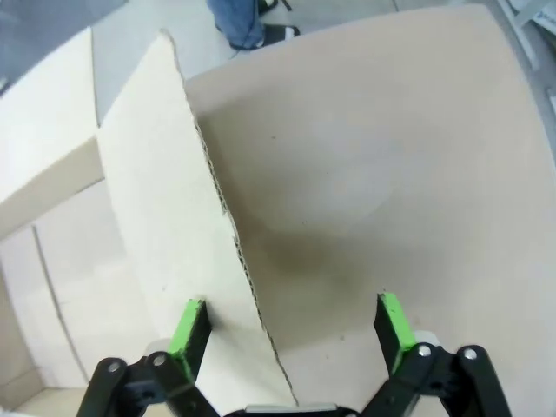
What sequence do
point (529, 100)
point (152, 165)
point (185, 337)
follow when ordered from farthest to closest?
point (529, 100), point (152, 165), point (185, 337)

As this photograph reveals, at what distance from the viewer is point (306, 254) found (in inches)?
11.71

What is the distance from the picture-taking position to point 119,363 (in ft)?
0.290

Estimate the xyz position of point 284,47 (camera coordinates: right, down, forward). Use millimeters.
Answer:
(6, -174, 294)

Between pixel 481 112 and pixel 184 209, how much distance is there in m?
0.305

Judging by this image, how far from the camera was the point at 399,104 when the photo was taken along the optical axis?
28.2 cm

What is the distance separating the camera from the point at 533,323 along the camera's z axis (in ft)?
0.870

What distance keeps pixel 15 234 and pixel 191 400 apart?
0.446 meters

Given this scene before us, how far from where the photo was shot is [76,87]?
22.5 centimetres

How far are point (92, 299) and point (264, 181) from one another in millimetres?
251

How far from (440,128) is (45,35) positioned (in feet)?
6.825

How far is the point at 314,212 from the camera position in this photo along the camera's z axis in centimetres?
29.5

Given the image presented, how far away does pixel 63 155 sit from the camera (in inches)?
8.71

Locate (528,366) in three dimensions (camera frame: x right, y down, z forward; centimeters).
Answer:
(31.0, 18.7, 26.6)

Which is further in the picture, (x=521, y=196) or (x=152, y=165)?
(x=521, y=196)

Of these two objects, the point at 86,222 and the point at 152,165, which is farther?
the point at 86,222

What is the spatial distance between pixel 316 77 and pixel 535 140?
25.7cm

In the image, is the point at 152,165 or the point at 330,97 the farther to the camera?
the point at 330,97

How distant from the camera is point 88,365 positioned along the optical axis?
1.087 ft

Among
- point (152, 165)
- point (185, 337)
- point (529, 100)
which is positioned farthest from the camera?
point (529, 100)

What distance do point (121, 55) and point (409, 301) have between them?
1462mm

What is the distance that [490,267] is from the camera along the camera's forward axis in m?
0.273

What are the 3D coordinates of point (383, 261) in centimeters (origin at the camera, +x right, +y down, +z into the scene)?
(10.1, 4.5, 28.8)
